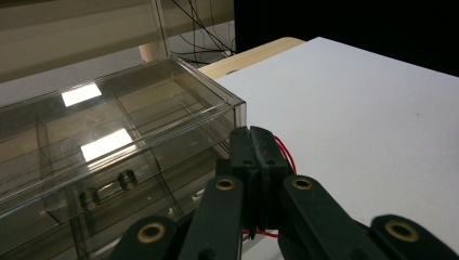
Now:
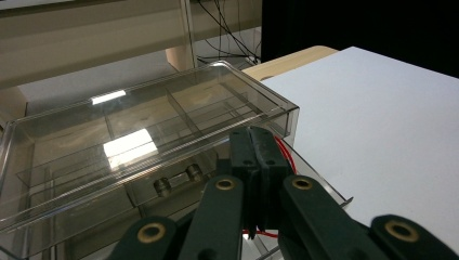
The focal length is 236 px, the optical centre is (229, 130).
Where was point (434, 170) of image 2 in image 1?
[392, 158]
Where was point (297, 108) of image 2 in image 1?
[243, 103]
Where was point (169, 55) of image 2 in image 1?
[143, 52]
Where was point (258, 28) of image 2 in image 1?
[232, 22]
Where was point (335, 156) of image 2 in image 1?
[296, 149]
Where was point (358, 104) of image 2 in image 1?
[322, 95]
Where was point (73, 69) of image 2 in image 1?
[36, 71]
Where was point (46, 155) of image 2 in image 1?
out of view
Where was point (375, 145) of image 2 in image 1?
[336, 136]
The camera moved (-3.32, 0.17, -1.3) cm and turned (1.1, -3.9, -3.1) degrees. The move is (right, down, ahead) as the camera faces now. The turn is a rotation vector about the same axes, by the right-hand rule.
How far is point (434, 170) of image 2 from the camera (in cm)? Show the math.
In image 1: (392, 158)
Lens distortion: small
With the camera's turn undone = (392, 158) rotated by (-1.1, 3.9, 3.1) degrees = (415, 174)
Disparity in x = 415 − 434 = -19 px
Pixels from centre = 415 − 229 = 186 px
Depth = (focal length × move right − pixels from centre × move ahead) ÷ disparity = (236 × (-3.32) − 186 × (-1.3)) ÷ (-19) = (-783.52 − (-241.8)) ÷ (-19) = -541.72 ÷ (-19) = 28.5 cm
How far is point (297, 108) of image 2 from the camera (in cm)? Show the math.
In image 1: (243, 103)
Lens distortion: small
With the camera's turn undone = (243, 103) rotated by (-1.1, 3.9, 3.1) degrees = (260, 109)
Disparity in x = 260 − 297 = -37 px
Pixels from centre = 260 − 229 = 31 px
Depth = (focal length × move right − pixels from centre × move ahead) ÷ disparity = (236 × (-3.32) − 31 × (-1.3)) ÷ (-37) = (-783.52 − (-40.3)) ÷ (-37) = -743.22 ÷ (-37) = 20.1 cm
